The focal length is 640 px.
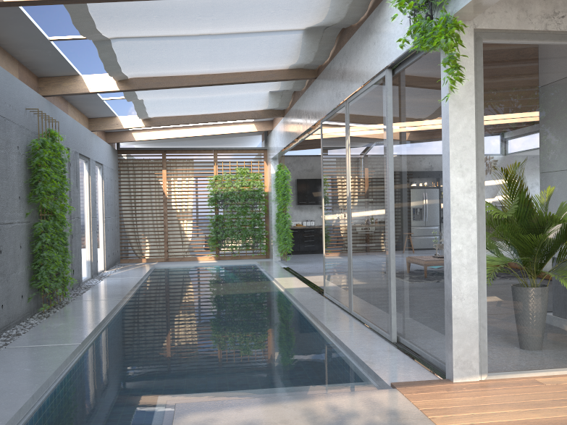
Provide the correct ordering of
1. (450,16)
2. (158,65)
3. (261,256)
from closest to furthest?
(450,16) < (158,65) < (261,256)

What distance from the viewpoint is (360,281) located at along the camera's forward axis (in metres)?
7.64

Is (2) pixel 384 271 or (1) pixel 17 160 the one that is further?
(1) pixel 17 160

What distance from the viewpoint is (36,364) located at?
5806 millimetres

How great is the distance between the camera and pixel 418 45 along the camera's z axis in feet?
15.8

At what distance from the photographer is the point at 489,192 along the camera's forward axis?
4.85 m

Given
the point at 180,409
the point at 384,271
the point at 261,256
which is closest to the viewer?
the point at 180,409

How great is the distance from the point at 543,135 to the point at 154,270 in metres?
12.3

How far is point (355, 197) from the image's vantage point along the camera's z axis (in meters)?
7.81

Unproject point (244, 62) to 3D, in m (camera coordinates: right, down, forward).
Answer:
(-0.55, -2.12, 9.15)

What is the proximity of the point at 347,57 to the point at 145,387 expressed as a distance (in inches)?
188

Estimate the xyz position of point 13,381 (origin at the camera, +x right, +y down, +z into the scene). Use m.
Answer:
(-2.17, 1.36, 5.24)

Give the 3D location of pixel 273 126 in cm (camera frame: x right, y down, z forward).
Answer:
(-26, -223, 1666)

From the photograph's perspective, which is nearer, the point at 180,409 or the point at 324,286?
the point at 180,409

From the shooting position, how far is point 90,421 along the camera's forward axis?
14.4 feet

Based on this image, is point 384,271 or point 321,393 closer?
point 321,393

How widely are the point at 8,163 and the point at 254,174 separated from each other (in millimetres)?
10595

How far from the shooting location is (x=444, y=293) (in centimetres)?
489

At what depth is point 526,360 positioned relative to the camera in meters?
4.89

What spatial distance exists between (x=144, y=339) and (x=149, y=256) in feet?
35.5

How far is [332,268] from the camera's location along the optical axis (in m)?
9.28

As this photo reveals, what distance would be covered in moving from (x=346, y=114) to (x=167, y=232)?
10628 millimetres

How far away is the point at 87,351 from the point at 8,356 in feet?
2.52
